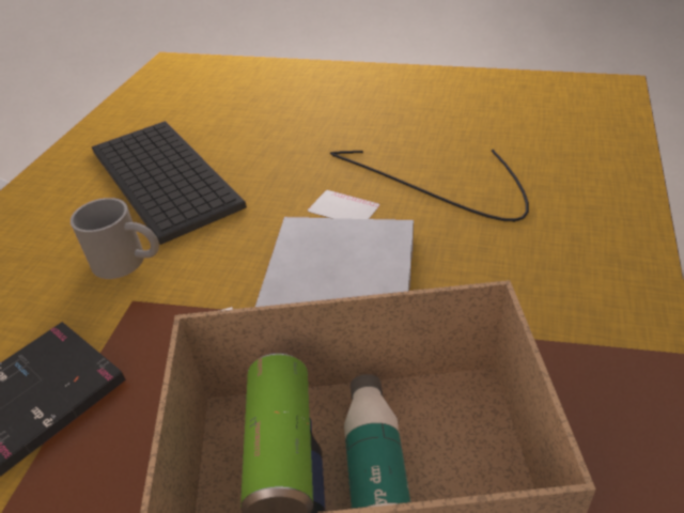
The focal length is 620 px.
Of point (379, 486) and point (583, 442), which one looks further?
point (583, 442)

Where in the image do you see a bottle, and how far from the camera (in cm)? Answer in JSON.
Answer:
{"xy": [373, 448], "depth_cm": 51.6}

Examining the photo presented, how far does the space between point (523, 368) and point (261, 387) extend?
0.724 ft

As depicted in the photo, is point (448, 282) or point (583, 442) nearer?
point (583, 442)

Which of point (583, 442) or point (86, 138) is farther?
point (86, 138)

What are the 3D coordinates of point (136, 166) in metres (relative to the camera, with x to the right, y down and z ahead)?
(-0.314, -0.138, 0.950)

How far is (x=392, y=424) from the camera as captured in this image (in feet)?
1.775

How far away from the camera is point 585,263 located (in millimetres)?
742

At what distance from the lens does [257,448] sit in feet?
1.542

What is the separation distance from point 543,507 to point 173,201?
63.7 centimetres

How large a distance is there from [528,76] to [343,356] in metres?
0.747

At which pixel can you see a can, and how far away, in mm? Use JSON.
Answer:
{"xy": [277, 437], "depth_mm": 473}

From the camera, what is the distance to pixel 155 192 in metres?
0.891

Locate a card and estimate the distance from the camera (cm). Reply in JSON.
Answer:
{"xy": [343, 206], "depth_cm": 86.1}

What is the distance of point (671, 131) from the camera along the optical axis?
2.071 m

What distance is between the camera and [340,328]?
57.3cm

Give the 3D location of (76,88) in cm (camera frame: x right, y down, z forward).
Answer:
(-113.9, -72.2, 266.6)

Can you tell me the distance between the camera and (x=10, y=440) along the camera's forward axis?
0.590 metres

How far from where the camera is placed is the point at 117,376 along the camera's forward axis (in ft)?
2.109

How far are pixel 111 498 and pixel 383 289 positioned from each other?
342 millimetres
